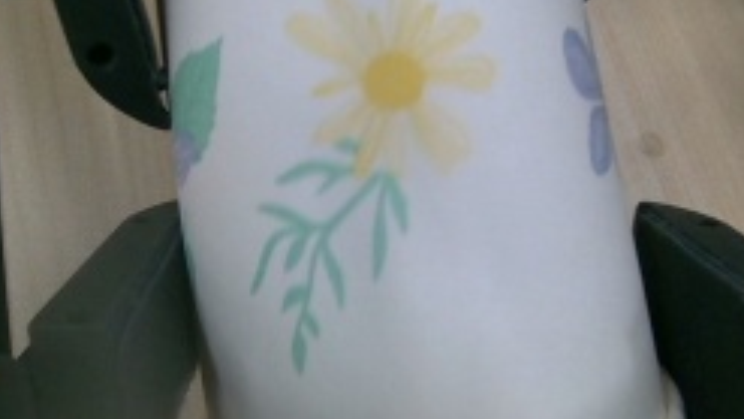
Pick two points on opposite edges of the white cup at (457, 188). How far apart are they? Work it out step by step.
Real size ≈ 4.4 cm
Opposite edges: (181, 210), (616, 176)
Apparent size = √((616 - 181)² + (210 - 176)²) = 436 px
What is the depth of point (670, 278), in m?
0.08
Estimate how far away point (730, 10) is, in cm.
16.4
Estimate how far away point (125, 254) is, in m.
0.07
